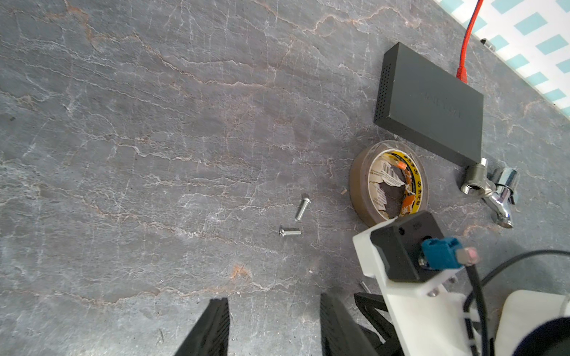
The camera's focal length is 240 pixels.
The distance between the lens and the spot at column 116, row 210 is 19.2cm.
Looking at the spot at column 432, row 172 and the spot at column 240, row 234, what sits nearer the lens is the spot at column 240, row 234.
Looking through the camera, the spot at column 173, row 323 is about 19.7cm away.
